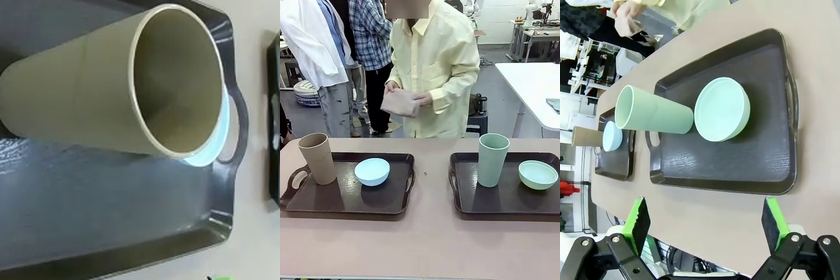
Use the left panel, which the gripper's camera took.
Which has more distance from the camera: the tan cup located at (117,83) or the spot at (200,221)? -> the spot at (200,221)
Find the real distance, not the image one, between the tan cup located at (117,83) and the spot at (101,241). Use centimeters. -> 24.5 cm
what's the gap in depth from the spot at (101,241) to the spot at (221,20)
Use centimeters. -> 12.4 cm
